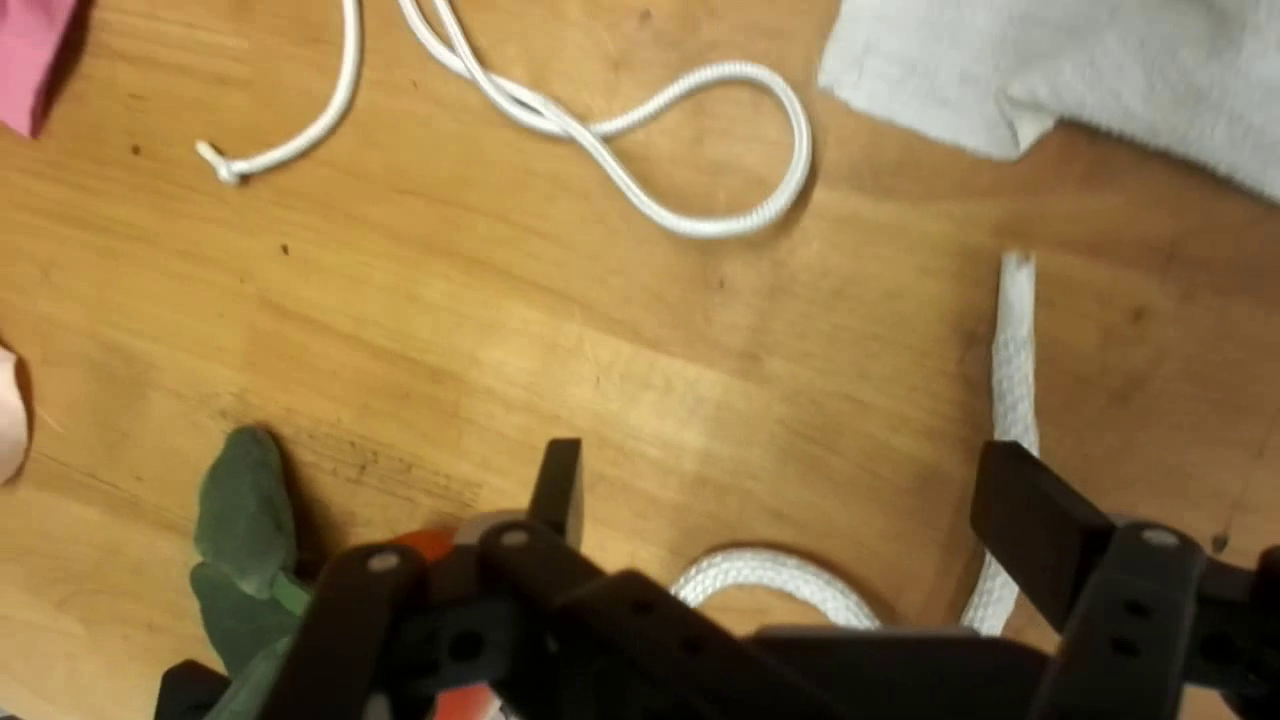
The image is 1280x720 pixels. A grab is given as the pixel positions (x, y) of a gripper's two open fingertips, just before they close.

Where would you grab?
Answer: [[765, 614], [791, 519]]

